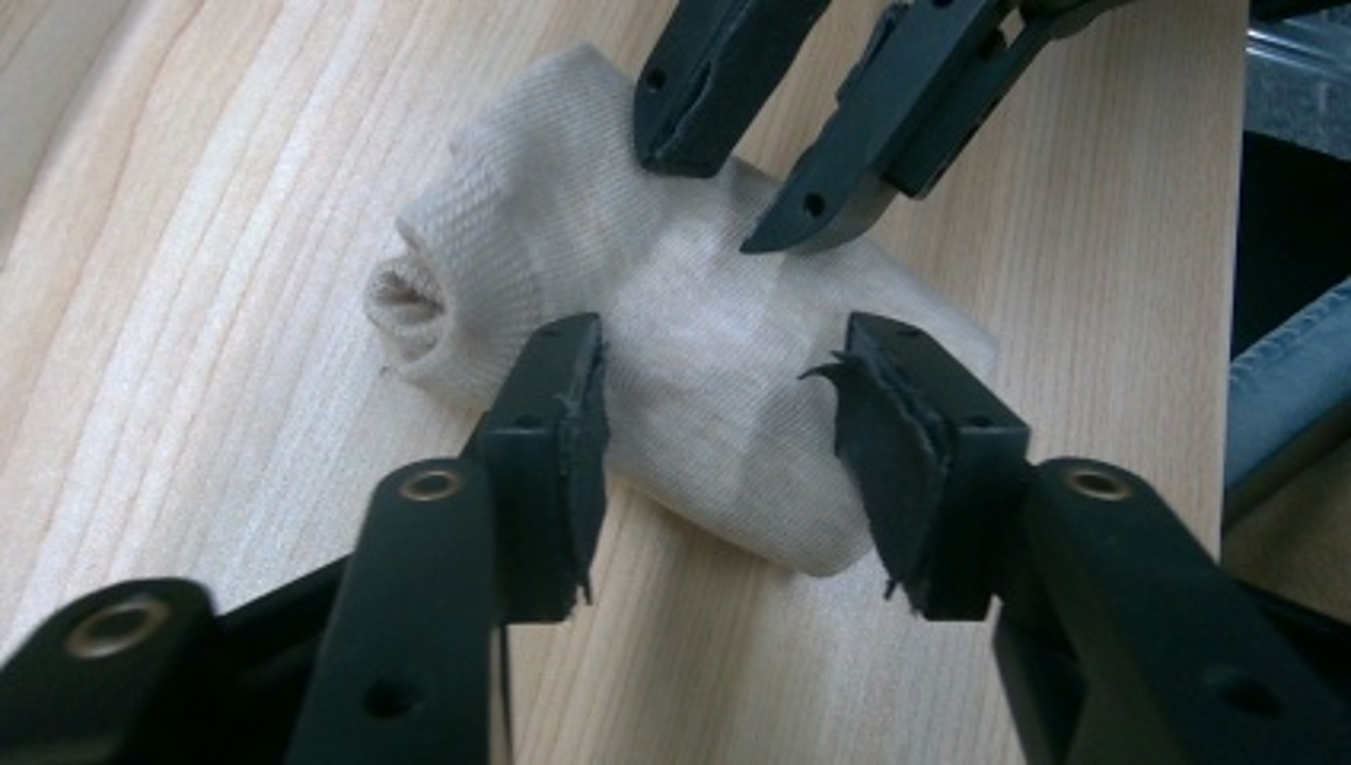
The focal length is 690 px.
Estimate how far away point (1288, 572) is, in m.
0.178
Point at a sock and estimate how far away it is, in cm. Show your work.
Position in the image: (543, 208)
Edge pixels: (440, 178), (833, 450)
Span in pixels = √((833 - 440)² + (450 - 178)²) = 478 px
Physical span ≈ 6.5 cm
Depth = focal length · physical span / span in pixels = 690 · 6.5 / 478 = 9.4 cm
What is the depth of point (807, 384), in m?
0.097
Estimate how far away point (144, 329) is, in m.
0.126
